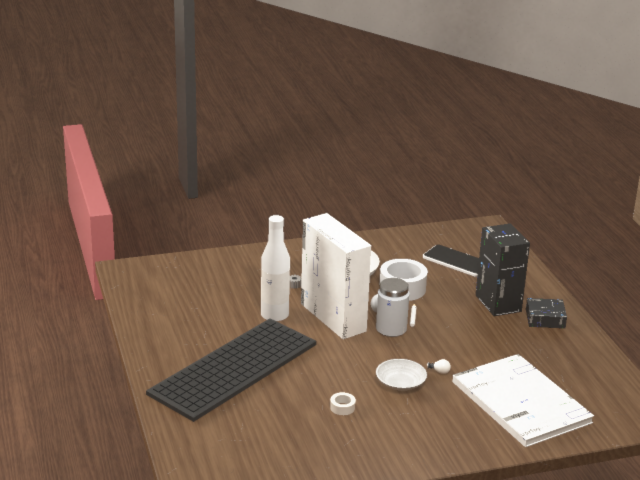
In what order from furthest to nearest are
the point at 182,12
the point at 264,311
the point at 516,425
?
the point at 182,12, the point at 264,311, the point at 516,425

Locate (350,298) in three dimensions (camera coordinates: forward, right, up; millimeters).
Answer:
(2646, 63, -121)

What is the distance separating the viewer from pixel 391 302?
2652mm

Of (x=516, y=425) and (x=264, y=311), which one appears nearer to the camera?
(x=516, y=425)

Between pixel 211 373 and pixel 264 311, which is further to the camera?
pixel 264 311

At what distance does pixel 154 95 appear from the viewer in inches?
220.29

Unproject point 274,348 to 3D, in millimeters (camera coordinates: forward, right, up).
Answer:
(2617, -93, -221)

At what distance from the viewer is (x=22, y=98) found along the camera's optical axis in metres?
5.523

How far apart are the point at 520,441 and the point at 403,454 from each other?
0.225m

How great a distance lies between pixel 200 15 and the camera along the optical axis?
21.480 ft

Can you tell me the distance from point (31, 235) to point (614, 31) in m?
2.691

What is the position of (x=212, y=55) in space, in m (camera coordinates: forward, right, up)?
(6.047, -0.507, 0.870)

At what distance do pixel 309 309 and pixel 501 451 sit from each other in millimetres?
594

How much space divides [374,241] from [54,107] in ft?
9.027

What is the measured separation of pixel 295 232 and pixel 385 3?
2.121m

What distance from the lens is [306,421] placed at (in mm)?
2432

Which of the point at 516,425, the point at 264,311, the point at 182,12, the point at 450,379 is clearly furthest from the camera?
the point at 182,12

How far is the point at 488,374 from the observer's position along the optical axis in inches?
100.68

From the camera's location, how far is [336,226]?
268.2 cm

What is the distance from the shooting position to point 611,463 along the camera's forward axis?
3.434m

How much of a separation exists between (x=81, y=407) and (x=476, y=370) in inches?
56.18

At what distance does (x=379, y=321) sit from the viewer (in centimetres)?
269.1
